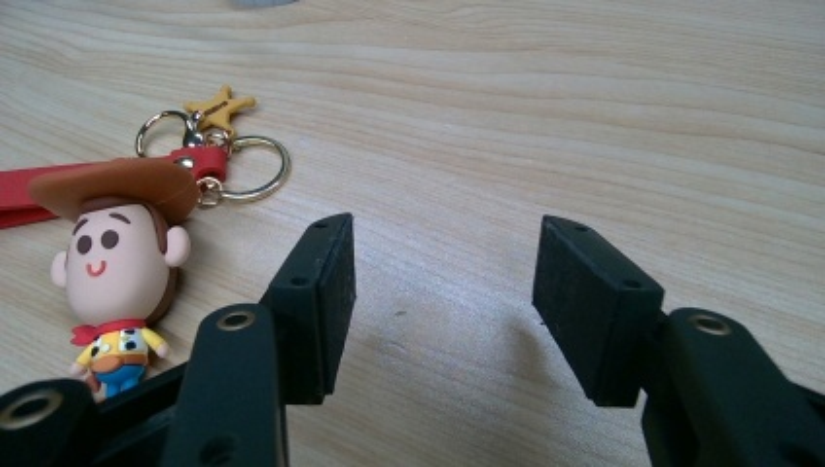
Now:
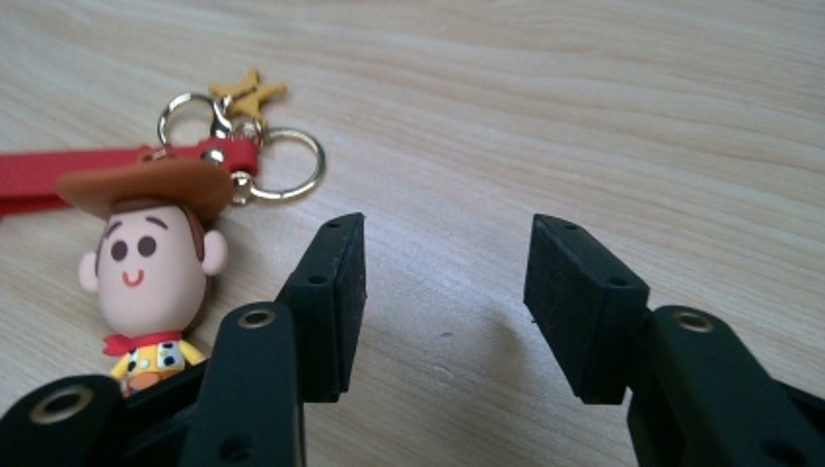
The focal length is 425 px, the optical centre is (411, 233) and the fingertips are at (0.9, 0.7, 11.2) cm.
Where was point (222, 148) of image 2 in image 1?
[193, 157]
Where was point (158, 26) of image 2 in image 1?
[142, 56]
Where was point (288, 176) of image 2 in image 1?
[255, 178]
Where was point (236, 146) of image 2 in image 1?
[205, 154]
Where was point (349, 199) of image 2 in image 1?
[311, 196]
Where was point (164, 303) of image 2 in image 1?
[126, 291]
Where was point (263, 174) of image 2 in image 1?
[231, 178]
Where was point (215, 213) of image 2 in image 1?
[183, 214]
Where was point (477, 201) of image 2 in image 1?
[433, 190]
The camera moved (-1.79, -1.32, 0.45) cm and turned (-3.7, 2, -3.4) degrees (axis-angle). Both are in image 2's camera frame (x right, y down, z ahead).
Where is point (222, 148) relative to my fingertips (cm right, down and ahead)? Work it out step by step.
Match in image 1: (193, 157)
Lens distortion: small
With the camera's turn undone = (193, 157) rotated by (3.7, -2, 3.4) degrees = (176, 113)
Shift in x = 176 - 222 = -46 px
Pixels from centre = 176 - 411 = -235 px
Depth = (focal length × move right - pixels from centre × move ahead) / shift = (425 × (-1.79) - (-235) × 0.45) / (-46) = (-760.75 - (-105.75)) / (-46) = -655 / (-46) = 14.2 cm
Right of the camera = (x - centre x) × depth / focal length = (222 - 411) × 14.2 / 425 = -6.3 cm
Down from the camera = (y - centre y) × depth / focal length = (148 - 233) × 14.2 / 425 = -2.8 cm
Offset = (right, down, depth) - fingertips = (-6.3, -2.8, 14.2) - (0.9, 0.7, 11.2) = (-7.2, -3.5, 3.0) cm
Would the fingertips close on that exact spot? no
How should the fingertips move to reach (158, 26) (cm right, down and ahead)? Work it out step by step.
Match in image 1: (142, 56)
Lens distortion: small
With the camera's turn undone = (142, 56) rotated by (3.7, -2, 3.4) degrees = (124, 1)
Shift in x = 124 - 158 = -34 px
Pixels from centre = 124 - 411 = -287 px
Depth = (focal length × move right - pixels from centre × move ahead) / shift = (425 × (-1.79) - (-287) × 0.45) / (-34) = (-760.75 - (-129.15)) / (-34) = -631.6 / (-34) = 18.6 cm
Right of the camera ≈ -11.2 cm
Down from the camera ≈ -9.2 cm
Offset = (right, down, depth) - fingertips = (-11.2, -9.2, 18.6) - (0.9, 0.7, 11.2) = (-12.1, -9.9, 7.4) cm
Would the fingertips close on that exact spot? no
